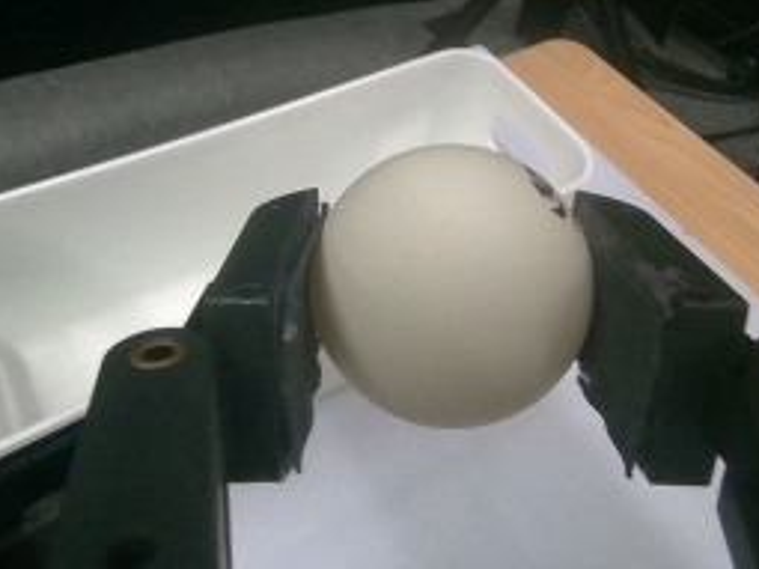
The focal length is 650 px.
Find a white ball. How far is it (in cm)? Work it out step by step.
Position in the image: (453, 257)
Edge pixels: (314, 285), (590, 285)
Size in pixels = 590 - 314 = 276 px
Actual size: about 3.7 cm
Depth = focal length * actual size / size in pixels = 650 * 3.7 / 276 = 8.7 cm
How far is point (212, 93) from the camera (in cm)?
139.9
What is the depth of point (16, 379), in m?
0.29
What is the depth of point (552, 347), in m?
0.08
